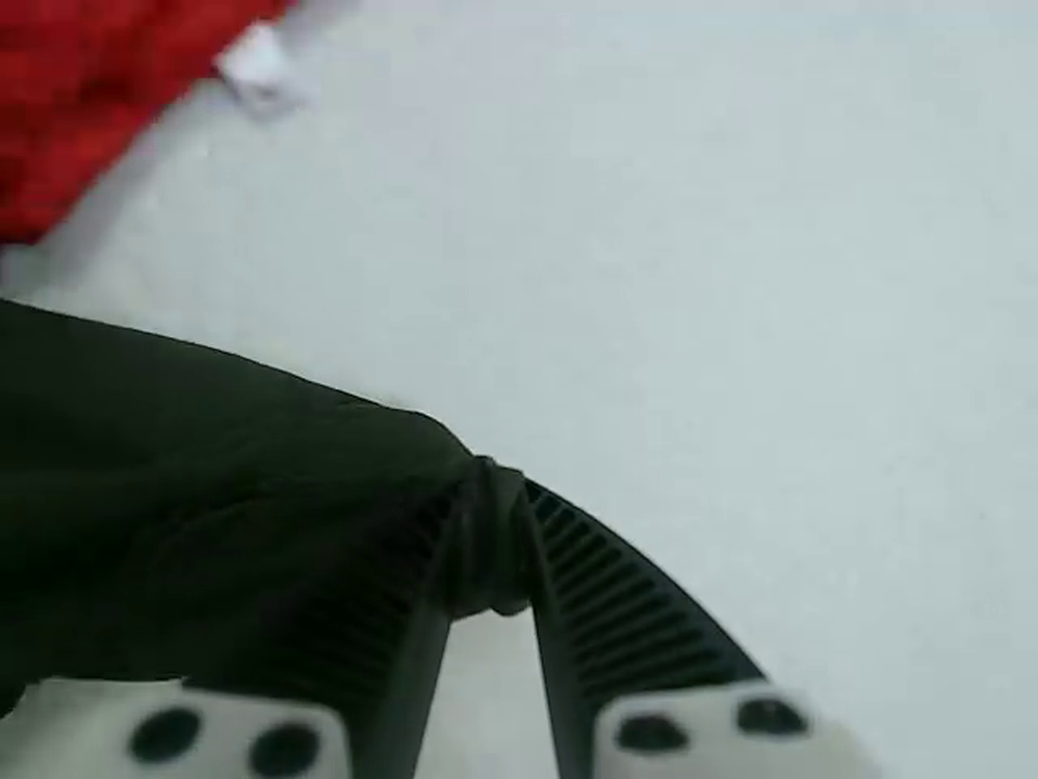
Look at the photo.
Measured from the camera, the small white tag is 17 cm away.
